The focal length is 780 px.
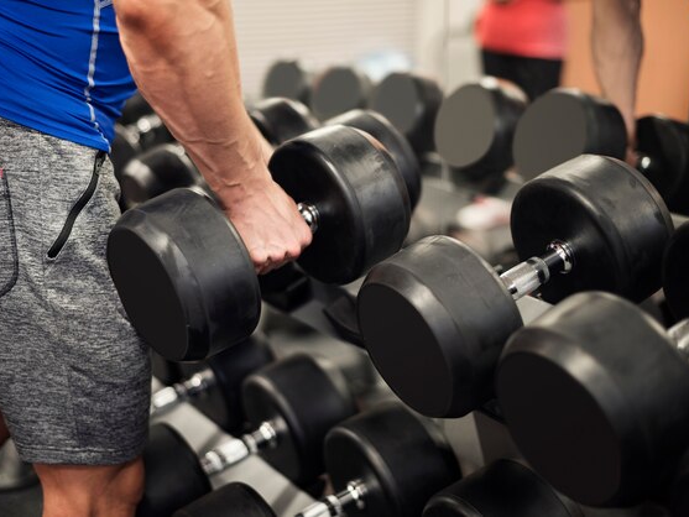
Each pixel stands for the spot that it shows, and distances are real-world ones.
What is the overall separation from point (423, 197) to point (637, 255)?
49.8 inches

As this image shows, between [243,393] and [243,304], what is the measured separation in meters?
0.54

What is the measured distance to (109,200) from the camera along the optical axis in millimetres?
1022

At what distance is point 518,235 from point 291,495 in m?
0.68

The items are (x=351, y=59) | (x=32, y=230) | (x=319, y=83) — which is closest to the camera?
(x=32, y=230)

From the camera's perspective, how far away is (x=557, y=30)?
2544mm

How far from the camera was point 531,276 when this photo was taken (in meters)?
1.01

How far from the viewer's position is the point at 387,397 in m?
1.91

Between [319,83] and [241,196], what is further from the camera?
[319,83]

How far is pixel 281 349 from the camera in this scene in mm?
2102

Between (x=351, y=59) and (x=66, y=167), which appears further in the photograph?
(x=351, y=59)

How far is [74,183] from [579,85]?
203 centimetres

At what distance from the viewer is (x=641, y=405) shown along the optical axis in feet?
2.29

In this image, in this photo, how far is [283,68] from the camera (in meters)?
2.64

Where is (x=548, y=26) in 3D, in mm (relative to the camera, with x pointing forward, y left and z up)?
(2530, -660, 750)

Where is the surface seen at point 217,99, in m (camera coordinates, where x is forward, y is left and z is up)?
(0.93, 0.15, 0.19)

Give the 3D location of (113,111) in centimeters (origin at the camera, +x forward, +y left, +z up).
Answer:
(107, 32, 20)

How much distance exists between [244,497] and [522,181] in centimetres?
102

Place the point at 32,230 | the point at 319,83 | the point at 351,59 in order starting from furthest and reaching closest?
the point at 351,59 > the point at 319,83 > the point at 32,230

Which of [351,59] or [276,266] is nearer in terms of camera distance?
[276,266]

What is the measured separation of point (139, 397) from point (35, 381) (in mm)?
136

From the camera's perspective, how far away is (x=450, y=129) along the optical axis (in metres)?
1.92

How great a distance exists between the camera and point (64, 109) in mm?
993
